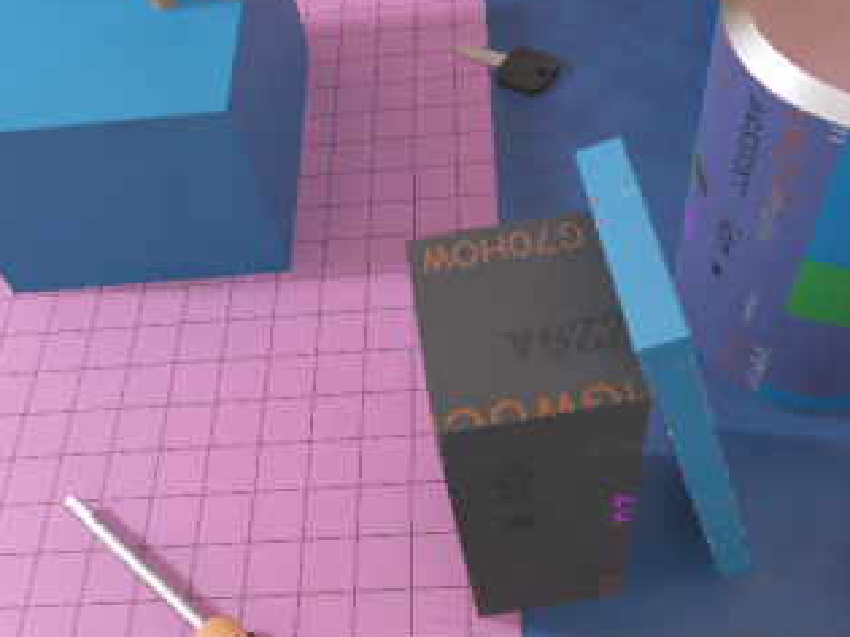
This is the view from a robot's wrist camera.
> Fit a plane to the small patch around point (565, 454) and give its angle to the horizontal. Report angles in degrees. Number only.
90
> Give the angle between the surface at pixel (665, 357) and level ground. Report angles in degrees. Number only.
89
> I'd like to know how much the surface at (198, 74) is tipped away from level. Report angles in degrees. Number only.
0
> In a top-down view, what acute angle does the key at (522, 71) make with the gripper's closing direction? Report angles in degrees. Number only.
32
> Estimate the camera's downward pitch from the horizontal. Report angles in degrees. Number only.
55
